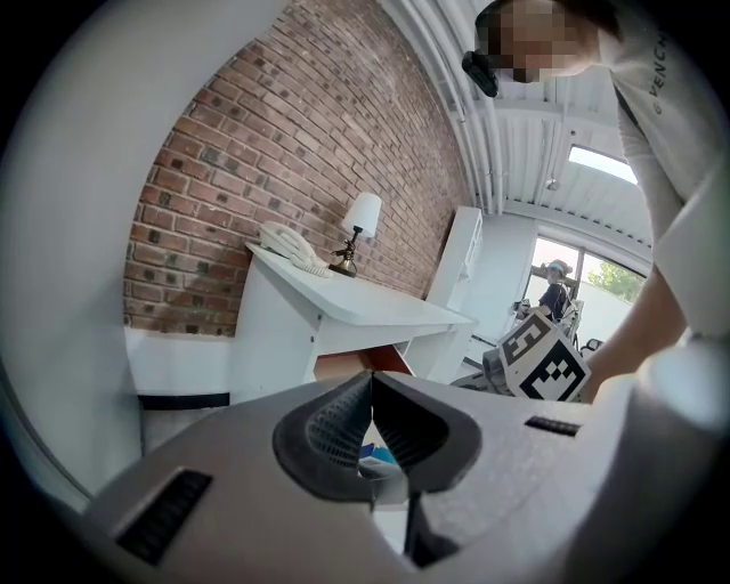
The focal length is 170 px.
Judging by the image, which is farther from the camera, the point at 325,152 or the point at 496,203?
the point at 496,203

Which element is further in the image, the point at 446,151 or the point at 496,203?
the point at 496,203

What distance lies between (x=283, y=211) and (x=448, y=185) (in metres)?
1.70

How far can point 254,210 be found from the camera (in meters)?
0.52

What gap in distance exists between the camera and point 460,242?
1684 mm

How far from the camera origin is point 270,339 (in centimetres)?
30.5

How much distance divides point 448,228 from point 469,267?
0.54m

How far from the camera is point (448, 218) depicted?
1785mm

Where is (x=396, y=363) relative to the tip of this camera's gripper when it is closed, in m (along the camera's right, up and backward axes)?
(0.071, -0.153, -0.343)

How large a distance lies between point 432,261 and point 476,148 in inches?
56.85

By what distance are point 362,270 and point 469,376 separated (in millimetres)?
892

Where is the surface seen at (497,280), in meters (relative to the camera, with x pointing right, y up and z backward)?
(2.079, 0.145, -2.377)

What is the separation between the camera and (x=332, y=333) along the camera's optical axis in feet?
0.75

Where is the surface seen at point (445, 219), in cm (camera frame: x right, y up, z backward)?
(84.7, 76.3, -171.9)

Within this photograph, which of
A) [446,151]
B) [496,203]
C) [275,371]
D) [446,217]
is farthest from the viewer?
[496,203]

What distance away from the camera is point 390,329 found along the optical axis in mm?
338

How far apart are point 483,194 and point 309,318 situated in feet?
9.96

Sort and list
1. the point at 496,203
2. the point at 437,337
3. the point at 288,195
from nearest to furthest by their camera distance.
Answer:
the point at 288,195 < the point at 437,337 < the point at 496,203

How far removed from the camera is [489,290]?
7.945 feet

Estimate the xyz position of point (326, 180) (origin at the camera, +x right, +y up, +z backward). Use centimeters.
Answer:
(-18.1, 47.9, -67.6)

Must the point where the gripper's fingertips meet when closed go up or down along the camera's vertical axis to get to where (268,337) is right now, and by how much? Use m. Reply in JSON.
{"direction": "down", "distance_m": 0.044}

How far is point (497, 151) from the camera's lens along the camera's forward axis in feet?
4.11

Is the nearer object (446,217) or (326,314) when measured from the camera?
(326,314)

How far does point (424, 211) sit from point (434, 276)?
0.86 metres

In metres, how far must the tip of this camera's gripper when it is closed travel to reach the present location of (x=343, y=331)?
0.14

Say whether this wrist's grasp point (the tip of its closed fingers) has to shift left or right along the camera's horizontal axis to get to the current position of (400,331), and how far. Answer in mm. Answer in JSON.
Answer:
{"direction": "right", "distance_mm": 67}

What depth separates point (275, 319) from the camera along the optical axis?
0.30 meters
